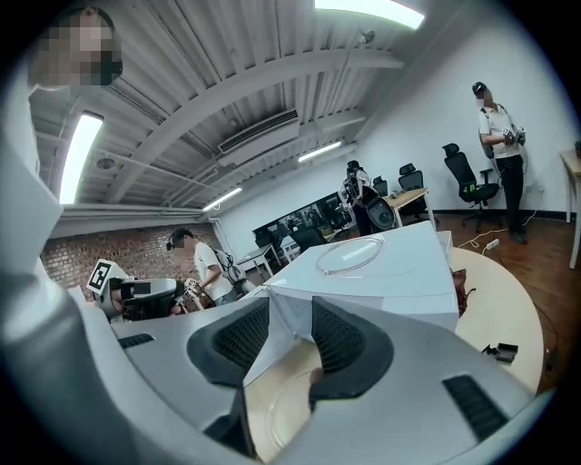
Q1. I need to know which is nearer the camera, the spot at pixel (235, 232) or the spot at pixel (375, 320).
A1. spot at pixel (375, 320)

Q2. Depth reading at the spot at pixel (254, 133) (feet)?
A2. 6.4

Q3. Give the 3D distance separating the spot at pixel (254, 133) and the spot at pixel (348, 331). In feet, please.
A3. 8.4

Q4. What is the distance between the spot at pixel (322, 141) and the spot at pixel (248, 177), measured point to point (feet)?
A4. 8.0

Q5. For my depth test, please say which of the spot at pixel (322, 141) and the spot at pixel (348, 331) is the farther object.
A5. spot at pixel (322, 141)

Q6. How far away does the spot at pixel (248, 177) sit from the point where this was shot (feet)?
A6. 12.9

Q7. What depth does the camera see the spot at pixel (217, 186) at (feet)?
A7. 11.4

